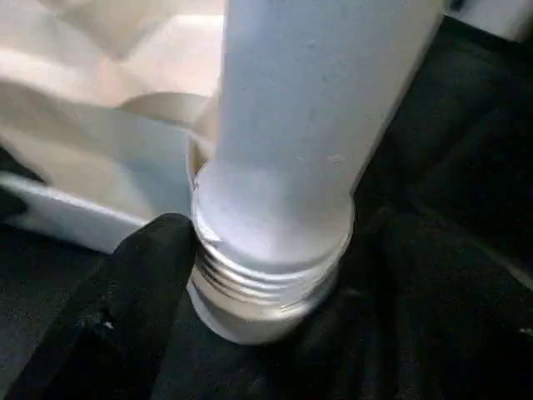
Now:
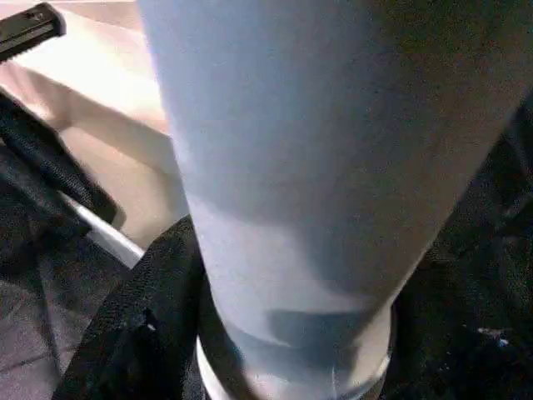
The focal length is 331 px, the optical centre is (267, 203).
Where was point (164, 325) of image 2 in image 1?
on the gripper
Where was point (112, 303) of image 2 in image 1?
on the gripper
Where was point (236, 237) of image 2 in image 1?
moved
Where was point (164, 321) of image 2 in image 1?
on the gripper
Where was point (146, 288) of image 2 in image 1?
on the gripper
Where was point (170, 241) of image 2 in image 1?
on the gripper
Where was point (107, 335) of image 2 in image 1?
on the gripper
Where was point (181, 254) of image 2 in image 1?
on the gripper
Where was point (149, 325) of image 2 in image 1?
on the gripper
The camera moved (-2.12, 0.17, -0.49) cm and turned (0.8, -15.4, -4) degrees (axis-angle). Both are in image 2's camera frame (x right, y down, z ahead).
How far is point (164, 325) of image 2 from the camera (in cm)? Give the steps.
Same point in image 1: it moves with the camera, so can't triangulate
Depth by eye ≈ 7.0 cm
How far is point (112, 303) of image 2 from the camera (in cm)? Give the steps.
Same point in image 1: it moves with the camera, so can't triangulate
Depth by eye ≈ 7.0 cm
